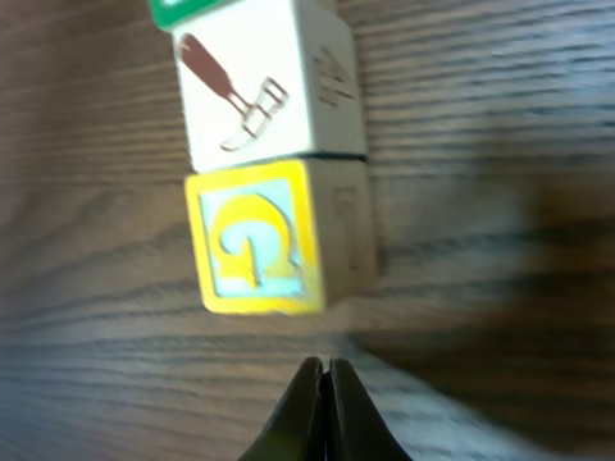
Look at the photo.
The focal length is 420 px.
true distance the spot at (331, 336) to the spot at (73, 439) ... 14 centimetres
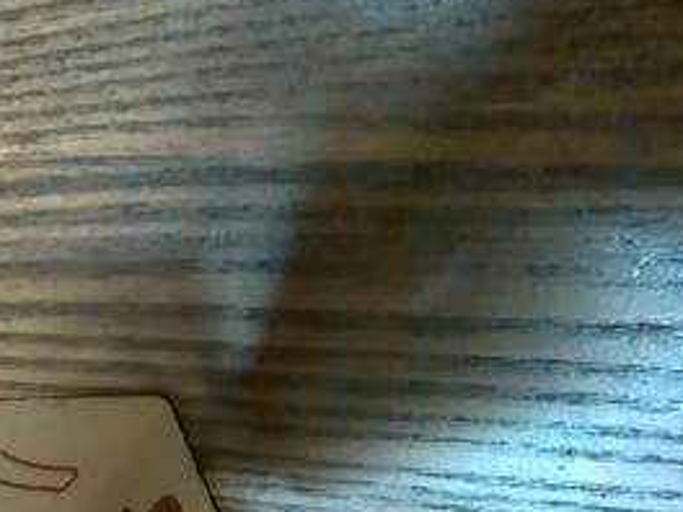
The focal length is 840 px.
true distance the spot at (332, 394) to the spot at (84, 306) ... 3 centimetres
